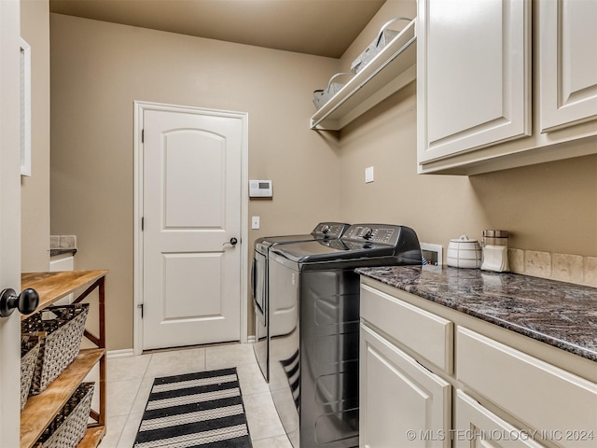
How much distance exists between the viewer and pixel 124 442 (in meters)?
1.56

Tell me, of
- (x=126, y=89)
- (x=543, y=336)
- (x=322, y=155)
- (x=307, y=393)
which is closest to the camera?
(x=543, y=336)

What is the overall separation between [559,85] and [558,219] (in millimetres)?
546

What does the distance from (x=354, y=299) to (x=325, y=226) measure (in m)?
1.31

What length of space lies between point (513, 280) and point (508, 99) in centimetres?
65

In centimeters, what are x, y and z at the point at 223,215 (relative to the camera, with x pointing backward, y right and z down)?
(-276, -66, -8)

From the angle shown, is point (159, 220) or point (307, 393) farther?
point (159, 220)

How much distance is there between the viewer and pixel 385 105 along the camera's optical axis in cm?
225

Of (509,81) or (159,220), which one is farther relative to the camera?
(159,220)

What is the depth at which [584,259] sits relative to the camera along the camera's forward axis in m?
1.08

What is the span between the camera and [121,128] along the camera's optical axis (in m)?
2.54

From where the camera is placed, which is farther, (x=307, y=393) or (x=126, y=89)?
(x=126, y=89)

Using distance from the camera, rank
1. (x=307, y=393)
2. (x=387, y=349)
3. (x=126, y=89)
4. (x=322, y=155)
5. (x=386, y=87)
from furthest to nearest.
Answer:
1. (x=322, y=155)
2. (x=126, y=89)
3. (x=386, y=87)
4. (x=307, y=393)
5. (x=387, y=349)

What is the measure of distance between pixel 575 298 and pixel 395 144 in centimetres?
146

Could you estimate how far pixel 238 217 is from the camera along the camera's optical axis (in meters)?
2.80

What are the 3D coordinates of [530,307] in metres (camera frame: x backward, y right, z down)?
(-0.82, 0.61, 0.22)

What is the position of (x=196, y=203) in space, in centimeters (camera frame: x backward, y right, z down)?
(-270, -88, -17)

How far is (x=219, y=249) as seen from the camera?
9.04 feet

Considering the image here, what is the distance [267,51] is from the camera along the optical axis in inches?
113

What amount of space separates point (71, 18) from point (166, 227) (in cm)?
175

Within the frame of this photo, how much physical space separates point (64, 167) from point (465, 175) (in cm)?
277

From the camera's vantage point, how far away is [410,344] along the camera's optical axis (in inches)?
40.6

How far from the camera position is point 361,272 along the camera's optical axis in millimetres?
1361
